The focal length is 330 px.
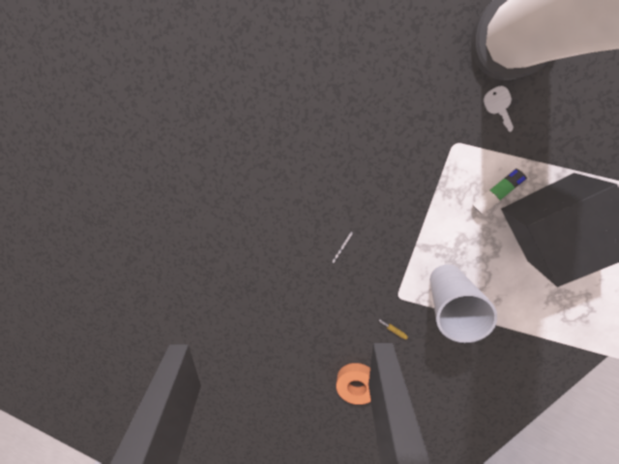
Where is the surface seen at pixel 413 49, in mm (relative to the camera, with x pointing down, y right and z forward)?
(-214, 122, 391)

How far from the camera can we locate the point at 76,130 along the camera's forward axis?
0.489m

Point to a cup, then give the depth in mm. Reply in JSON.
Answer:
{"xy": [460, 310], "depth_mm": 437}

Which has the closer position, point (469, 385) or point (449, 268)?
point (449, 268)

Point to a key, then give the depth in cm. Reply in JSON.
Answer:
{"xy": [499, 103], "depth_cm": 39.2}

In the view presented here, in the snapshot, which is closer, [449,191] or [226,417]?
[449,191]

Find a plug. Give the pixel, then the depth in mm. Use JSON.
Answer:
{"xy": [394, 330], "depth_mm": 506}

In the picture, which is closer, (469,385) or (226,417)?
(469,385)

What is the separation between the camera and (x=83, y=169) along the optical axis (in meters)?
0.508

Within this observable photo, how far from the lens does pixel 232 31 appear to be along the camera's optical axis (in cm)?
41.4

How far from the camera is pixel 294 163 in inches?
17.94

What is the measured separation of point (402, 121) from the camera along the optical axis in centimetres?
41.7

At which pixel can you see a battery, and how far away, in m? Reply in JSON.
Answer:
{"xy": [499, 190], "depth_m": 0.410}

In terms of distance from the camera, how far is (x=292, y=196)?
1.546 feet

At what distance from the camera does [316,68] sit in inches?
16.25

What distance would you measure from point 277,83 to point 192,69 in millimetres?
114

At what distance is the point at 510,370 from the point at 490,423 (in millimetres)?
109

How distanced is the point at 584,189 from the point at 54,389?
37.57 inches

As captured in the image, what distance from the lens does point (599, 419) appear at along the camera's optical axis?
49.44 inches

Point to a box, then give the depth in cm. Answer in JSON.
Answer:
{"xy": [568, 227], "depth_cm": 35.6}

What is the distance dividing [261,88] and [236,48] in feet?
0.183

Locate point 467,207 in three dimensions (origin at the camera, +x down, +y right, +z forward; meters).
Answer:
(-0.033, 0.209, 0.439)
